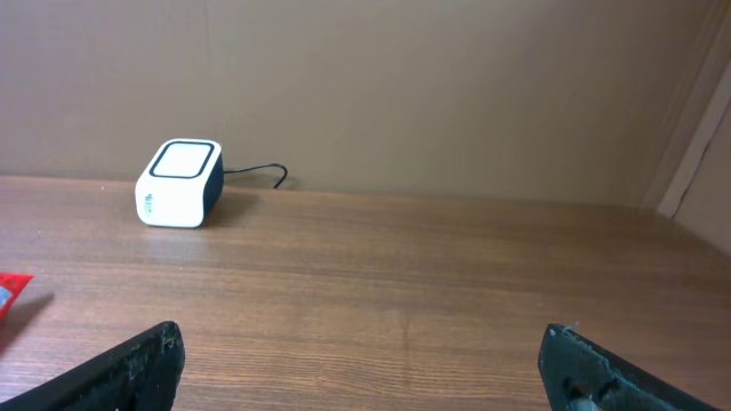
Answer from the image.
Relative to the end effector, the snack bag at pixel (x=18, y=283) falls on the left.
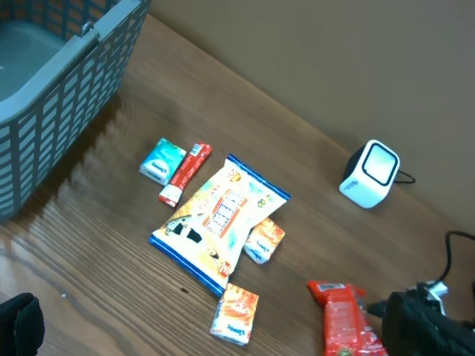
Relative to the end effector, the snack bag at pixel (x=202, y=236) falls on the left.
